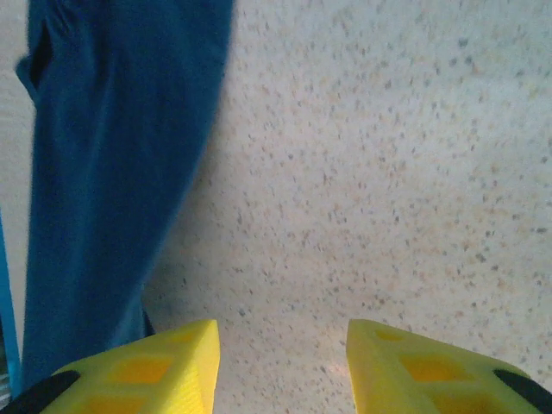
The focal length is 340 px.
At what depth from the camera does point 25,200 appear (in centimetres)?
44.4

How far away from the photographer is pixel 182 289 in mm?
294

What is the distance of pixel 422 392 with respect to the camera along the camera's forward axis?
0.057 m

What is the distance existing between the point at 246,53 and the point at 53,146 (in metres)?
0.201

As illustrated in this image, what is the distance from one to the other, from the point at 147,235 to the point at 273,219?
107 millimetres

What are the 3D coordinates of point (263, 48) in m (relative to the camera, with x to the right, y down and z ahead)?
(-0.009, -0.106, 0.221)

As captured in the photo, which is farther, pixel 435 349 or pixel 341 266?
pixel 341 266

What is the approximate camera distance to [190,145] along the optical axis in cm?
25.6

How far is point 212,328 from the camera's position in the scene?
0.285 ft

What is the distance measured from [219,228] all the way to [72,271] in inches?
5.18

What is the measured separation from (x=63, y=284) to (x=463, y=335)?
0.969ft

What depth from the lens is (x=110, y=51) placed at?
0.273m

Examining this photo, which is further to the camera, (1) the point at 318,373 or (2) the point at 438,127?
(1) the point at 318,373

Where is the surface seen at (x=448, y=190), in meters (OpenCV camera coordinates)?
(0.088, -0.010, 0.172)

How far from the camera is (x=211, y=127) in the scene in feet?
0.829

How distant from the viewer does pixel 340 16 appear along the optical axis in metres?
0.191

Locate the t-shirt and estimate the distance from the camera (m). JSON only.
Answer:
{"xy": [104, 172], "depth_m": 0.278}

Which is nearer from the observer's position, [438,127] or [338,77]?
[438,127]
